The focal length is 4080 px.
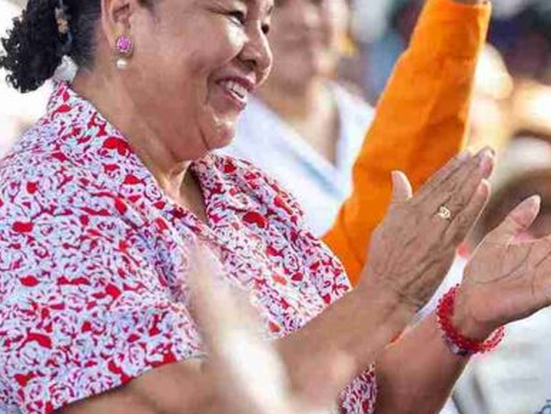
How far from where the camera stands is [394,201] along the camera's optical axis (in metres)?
6.68

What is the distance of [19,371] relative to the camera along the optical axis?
614cm

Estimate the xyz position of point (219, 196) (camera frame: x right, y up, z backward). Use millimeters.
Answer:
(-95, 17, -6959)

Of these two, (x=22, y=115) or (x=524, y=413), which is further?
(x=22, y=115)

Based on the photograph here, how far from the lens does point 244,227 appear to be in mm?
6878

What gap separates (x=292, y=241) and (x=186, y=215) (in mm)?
407

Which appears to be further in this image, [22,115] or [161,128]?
[22,115]

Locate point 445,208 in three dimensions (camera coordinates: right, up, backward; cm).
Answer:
(27, 0, -654)

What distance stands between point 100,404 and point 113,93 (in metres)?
0.79

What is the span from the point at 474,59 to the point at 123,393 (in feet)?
6.80

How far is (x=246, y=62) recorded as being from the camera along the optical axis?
6.79 meters

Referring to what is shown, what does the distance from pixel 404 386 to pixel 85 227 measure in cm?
95

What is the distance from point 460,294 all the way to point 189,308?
2.11 feet

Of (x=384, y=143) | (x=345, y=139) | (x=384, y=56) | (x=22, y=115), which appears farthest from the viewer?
(x=384, y=56)

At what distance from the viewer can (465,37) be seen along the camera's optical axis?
26.0ft

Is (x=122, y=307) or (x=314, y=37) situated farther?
(x=314, y=37)

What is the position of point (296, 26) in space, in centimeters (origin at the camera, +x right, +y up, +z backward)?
(5, 45, -1017)

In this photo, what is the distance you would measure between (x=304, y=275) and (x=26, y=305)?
861mm

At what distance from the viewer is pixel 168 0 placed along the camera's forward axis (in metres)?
6.67

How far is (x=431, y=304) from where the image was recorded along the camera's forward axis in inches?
354

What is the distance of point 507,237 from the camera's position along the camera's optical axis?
267 inches

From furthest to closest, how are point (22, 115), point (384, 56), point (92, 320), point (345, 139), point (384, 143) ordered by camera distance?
point (384, 56)
point (22, 115)
point (345, 139)
point (384, 143)
point (92, 320)

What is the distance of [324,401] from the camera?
3.95 meters
